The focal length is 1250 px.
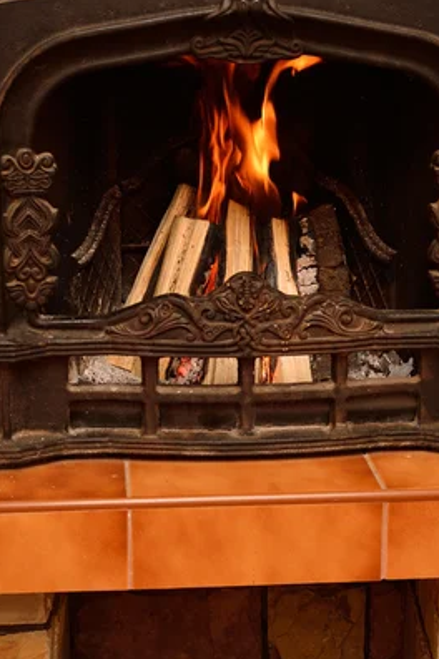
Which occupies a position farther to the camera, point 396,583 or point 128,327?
point 396,583

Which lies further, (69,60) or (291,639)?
(291,639)

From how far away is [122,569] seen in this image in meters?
1.69

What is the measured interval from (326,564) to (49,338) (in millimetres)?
498

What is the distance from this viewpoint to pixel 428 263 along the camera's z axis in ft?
6.04

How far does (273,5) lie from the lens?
1660mm

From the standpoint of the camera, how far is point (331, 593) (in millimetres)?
2120

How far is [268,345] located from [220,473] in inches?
7.6

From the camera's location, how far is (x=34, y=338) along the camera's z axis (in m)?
1.76

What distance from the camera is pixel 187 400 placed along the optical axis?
1.80 m

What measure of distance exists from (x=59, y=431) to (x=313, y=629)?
2.10ft

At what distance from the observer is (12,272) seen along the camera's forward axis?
1.74m

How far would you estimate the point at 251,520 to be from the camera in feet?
5.53

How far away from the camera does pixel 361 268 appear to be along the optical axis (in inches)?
80.9

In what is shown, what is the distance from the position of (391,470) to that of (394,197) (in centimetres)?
46

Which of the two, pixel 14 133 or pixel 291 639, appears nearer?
pixel 14 133

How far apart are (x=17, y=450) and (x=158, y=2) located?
65 cm

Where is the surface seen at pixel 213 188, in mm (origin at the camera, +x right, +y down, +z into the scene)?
(-9, -227, 2031)

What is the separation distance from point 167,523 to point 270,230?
0.55m

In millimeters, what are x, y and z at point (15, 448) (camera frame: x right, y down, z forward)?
(-290, 169, 1780)

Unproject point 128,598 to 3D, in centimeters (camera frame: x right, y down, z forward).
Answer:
(-15, 46, 212)
